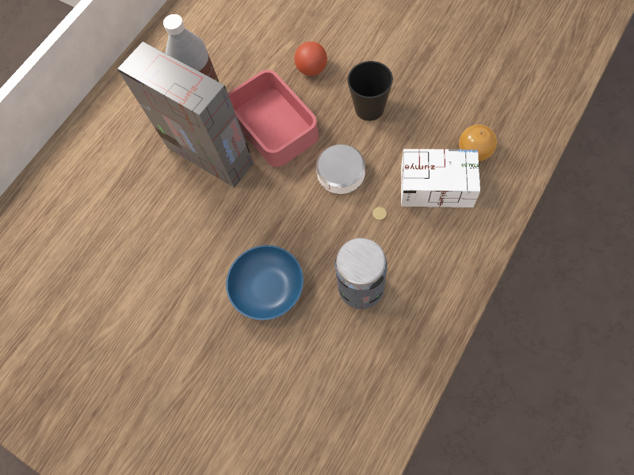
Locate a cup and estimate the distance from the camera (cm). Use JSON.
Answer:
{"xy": [370, 85], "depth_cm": 100.7}

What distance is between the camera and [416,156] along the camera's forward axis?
910 mm

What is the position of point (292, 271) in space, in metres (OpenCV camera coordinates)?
(-0.040, 0.056, 0.906)

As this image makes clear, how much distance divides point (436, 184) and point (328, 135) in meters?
0.23

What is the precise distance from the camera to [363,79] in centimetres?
99.3

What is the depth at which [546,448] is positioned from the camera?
4.588ft

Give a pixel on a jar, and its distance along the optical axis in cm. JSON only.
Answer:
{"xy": [360, 272], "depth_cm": 76.8}

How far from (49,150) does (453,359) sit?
829mm

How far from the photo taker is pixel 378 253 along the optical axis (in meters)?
0.78

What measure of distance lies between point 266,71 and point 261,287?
0.40 metres

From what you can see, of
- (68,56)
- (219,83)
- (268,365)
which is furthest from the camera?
(68,56)

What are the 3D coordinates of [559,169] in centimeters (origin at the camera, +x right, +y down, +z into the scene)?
(74.4, -20.8, 168.2)

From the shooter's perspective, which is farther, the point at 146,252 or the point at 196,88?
the point at 146,252

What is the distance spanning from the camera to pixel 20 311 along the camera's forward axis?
932 millimetres

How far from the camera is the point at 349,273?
30.26 inches

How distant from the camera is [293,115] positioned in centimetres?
103.1

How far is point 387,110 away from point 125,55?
1.803 ft

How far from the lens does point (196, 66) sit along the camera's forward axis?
0.92m

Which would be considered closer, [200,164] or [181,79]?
[181,79]
